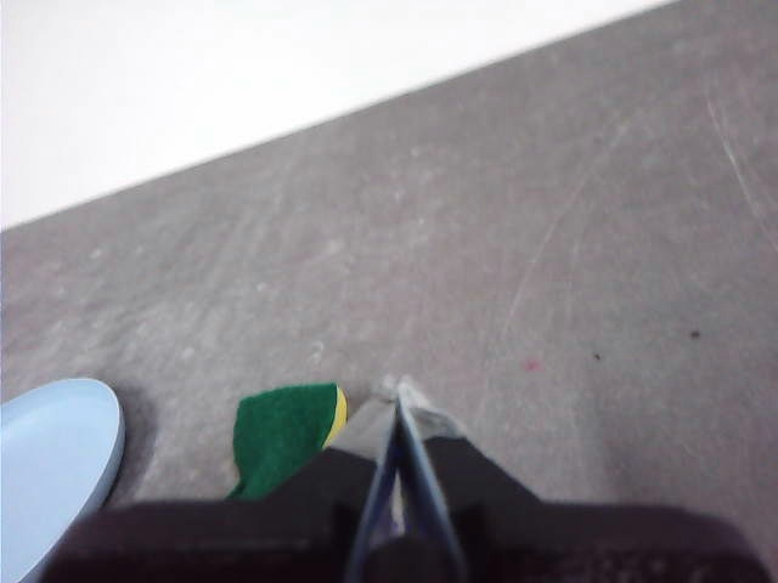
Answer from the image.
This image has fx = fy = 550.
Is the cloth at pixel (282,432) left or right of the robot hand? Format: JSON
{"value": "left"}
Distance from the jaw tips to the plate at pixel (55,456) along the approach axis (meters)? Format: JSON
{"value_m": 0.224}
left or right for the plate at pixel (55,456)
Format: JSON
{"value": "left"}
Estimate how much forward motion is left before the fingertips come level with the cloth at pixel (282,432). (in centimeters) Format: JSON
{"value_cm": 14.7}
